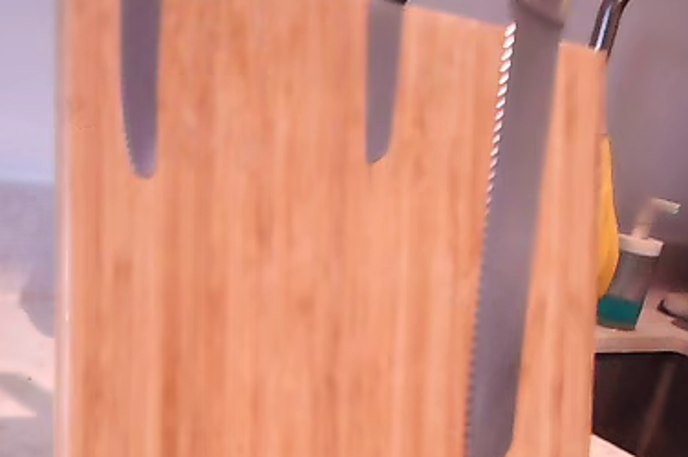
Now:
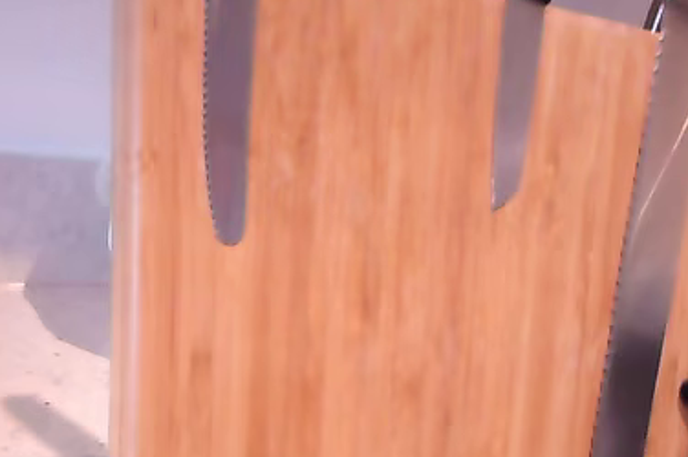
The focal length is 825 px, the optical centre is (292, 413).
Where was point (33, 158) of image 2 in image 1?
[28, 183]
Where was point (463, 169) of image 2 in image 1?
[340, 128]
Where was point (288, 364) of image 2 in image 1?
[196, 277]
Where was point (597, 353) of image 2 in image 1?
[469, 287]
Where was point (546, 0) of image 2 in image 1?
[403, 0]
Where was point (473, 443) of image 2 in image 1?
[361, 355]
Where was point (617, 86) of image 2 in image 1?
[471, 68]
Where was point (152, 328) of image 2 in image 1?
[82, 240]
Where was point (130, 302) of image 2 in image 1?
[64, 220]
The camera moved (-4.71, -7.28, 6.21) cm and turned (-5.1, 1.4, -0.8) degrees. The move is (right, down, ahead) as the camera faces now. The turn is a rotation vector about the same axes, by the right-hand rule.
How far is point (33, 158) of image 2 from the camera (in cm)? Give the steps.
Same point in image 1: (28, 183)
Lens distortion: small
Corrected for the turn = (28, 183) rotated by (5.1, -1.4, 0.8) degrees = (1, 95)
Parallax in y = 95 - 158 = -63 px
Pixels from centre = 95 - 413 = -318 px
Depth = (focal length × move down - pixels from centre × move ahead) / parallax = (825 × (-7.28) - (-318) × 6.21) / (-63) = (-6006 - (-1974.78)) / (-63) = -4031.22 / (-63) = 64.0 cm
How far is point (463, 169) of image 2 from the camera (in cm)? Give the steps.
Same point in image 1: (340, 128)
Lens distortion: small
Corrected for the turn = (340, 128) rotated by (5.1, -1.4, 0.8) degrees = (326, 44)
Parallax in x = 326 - 463 = -137 px
Pixels from centre = 326 - 292 = 34 px
Depth = (focal length × move right - pixels from centre × move ahead) / parallax = (825 × (-4.71) - 34 × 6.21) / (-137) = (-3885.75 - 211.14) / (-137) = -4096.89 / (-137) = 29.9 cm
